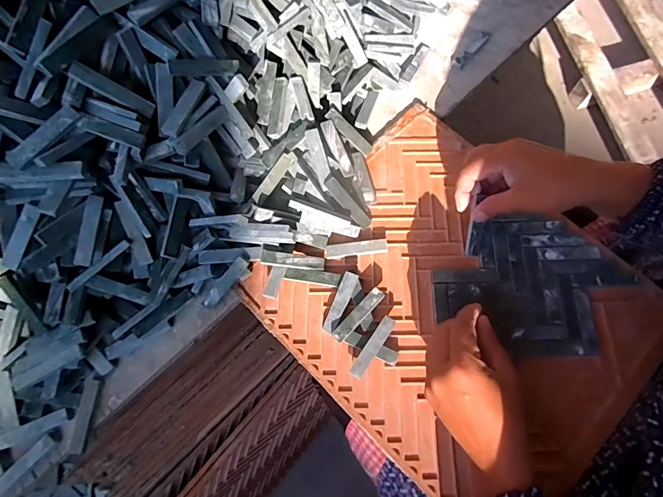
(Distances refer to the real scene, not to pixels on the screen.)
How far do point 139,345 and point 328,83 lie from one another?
0.324 m

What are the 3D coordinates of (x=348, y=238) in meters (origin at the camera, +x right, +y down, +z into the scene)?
(0.019, -0.011, 0.405)

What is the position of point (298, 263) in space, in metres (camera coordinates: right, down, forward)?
(-0.031, 0.015, 0.390)

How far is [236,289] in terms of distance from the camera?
1.317ft

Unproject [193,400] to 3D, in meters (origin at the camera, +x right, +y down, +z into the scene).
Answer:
(-0.180, 0.201, 0.535)

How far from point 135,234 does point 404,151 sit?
0.931ft

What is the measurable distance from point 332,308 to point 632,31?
3.479ft

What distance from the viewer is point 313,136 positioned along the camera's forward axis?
0.397 m

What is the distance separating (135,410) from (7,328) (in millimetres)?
210

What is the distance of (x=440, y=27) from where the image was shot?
1.553ft

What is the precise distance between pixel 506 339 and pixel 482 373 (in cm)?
10.1

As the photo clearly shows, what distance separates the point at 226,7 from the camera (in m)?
0.356

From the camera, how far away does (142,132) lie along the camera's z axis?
1.113 ft

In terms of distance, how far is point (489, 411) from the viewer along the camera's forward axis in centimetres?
27.5

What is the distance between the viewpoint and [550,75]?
3.095 ft

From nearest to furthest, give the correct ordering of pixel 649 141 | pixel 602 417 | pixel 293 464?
1. pixel 602 417
2. pixel 293 464
3. pixel 649 141

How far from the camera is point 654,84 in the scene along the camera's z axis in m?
0.904

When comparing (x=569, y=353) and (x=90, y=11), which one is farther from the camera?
(x=569, y=353)

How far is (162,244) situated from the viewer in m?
0.381

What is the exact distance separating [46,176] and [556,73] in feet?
3.454

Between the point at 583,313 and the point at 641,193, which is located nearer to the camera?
the point at 641,193

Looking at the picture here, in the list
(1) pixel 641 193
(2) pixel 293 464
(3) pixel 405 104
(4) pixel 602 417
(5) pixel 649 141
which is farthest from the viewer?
(5) pixel 649 141

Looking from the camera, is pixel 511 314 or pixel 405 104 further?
pixel 405 104
